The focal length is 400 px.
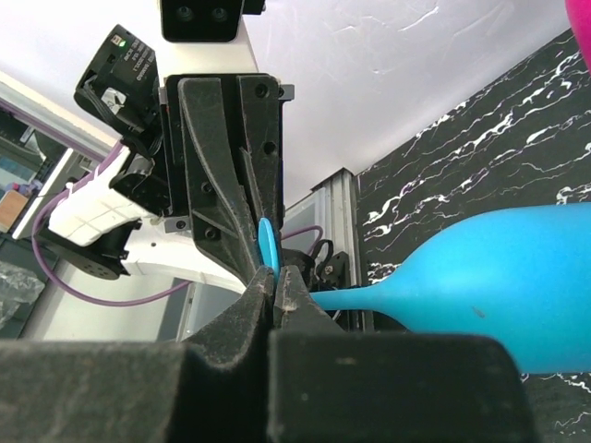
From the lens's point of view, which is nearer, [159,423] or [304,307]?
[159,423]

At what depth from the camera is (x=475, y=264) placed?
6.94 inches

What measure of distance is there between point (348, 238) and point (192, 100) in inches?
20.07

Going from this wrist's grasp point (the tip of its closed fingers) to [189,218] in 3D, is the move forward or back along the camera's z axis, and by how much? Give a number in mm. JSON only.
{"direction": "forward", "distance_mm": 101}

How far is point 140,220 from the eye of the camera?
0.55m

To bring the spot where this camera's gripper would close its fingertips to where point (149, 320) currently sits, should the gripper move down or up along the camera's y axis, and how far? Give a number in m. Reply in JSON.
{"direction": "down", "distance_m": 0.409}

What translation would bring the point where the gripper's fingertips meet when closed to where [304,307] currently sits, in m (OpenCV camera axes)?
(0.009, 0.002, -0.052)

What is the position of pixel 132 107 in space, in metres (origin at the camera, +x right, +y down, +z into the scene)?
(-0.115, -0.080, 0.282)

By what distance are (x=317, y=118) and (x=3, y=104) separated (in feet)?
1.76

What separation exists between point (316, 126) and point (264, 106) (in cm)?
52.1

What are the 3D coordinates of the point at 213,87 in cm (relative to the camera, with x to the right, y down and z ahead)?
(-4.3, -7.1, 21.2)

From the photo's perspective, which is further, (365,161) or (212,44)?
(365,161)

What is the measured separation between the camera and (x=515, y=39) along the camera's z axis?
587mm

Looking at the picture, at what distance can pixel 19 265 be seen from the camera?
2083mm

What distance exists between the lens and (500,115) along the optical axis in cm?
56.4

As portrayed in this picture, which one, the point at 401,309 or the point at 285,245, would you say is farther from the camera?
the point at 285,245

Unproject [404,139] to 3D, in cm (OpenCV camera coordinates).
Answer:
(19.3, -14.4, 70.4)

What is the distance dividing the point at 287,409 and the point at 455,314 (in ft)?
0.53

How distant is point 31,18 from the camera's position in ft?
1.99

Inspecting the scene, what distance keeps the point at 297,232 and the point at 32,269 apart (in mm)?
1905

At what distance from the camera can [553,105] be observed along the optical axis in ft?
1.66

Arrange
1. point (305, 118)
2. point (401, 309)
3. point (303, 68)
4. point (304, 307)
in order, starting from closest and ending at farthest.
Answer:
point (304, 307) < point (401, 309) < point (303, 68) < point (305, 118)

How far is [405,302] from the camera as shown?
0.18 m

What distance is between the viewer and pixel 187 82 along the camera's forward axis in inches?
8.19

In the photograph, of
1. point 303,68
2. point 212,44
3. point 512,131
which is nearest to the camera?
point 212,44

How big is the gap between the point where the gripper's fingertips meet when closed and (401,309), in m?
0.07

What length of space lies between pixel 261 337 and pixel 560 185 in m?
0.48
